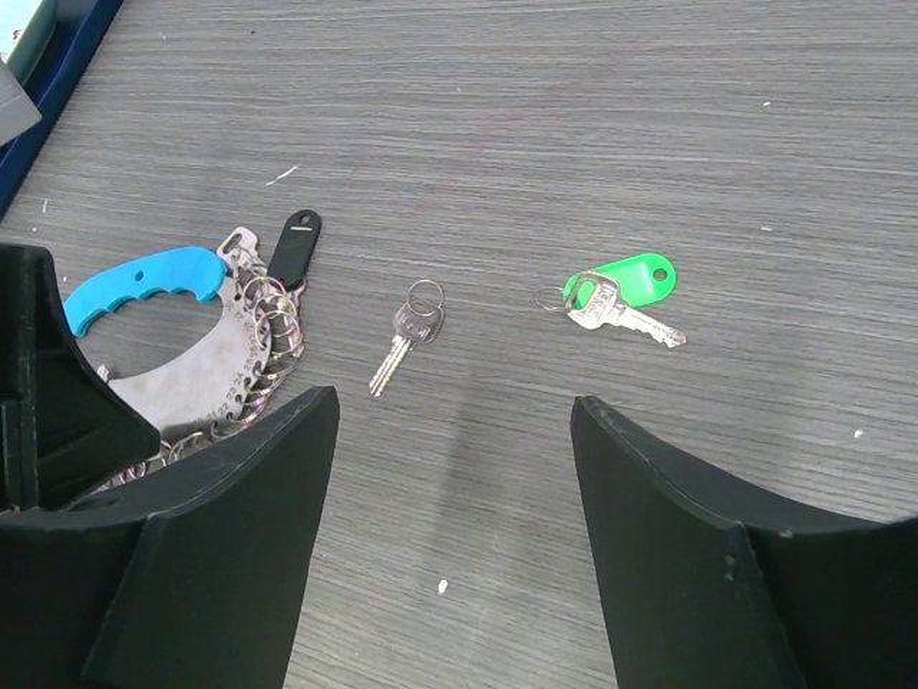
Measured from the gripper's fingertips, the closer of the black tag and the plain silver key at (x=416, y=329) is the plain silver key.
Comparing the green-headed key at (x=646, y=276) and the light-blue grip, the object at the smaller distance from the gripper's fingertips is the green-headed key.
